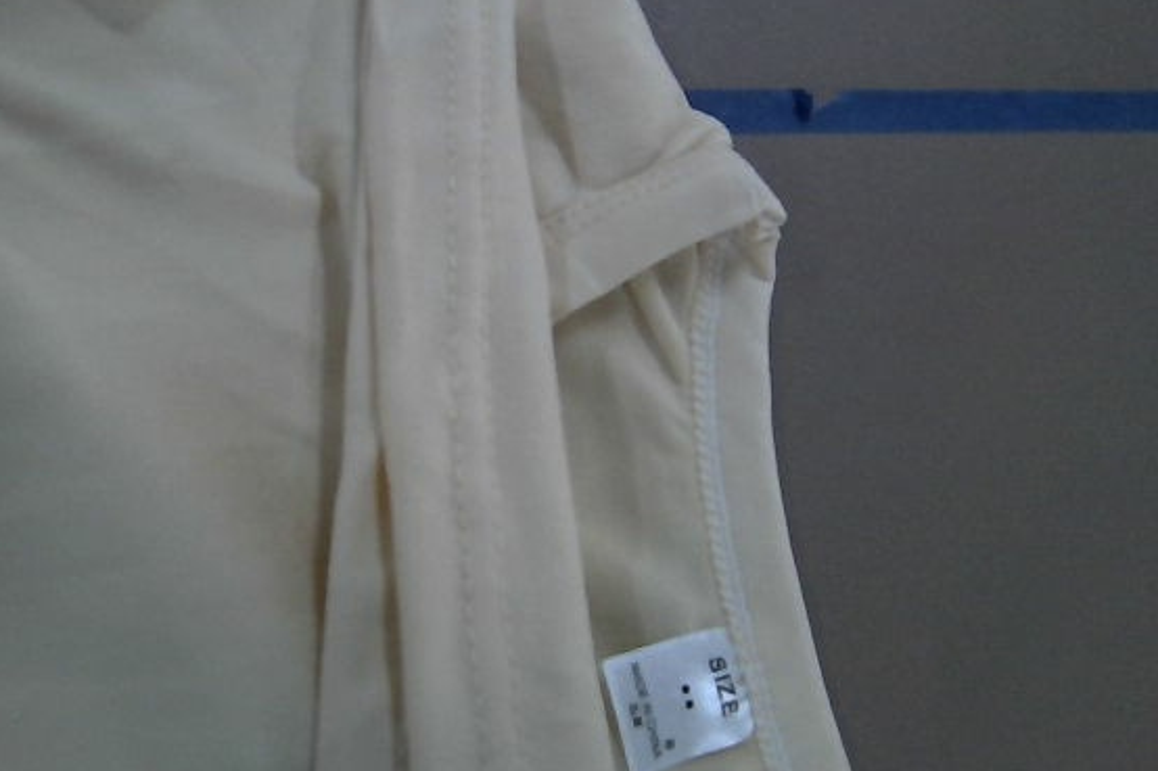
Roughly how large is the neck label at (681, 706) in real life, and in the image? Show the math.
True size ≈ 2.1 cm
Edge pixels: (661, 641), (697, 759)
Apparent size = √((697 − 661)² + (759 − 641)²) = 123 px
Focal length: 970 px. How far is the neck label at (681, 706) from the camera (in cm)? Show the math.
Distance = focal length × true size ÷ apparent size = 970 × 2.1 ÷ 123 = 16.6 cm
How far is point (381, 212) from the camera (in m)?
0.18
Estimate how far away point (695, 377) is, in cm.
18.3
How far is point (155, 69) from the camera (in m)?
0.18
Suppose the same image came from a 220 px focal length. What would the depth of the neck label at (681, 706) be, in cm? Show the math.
Distance = focal length × true size ÷ apparent size = 220 × 2.1 ÷ 123 = 3.8 cm
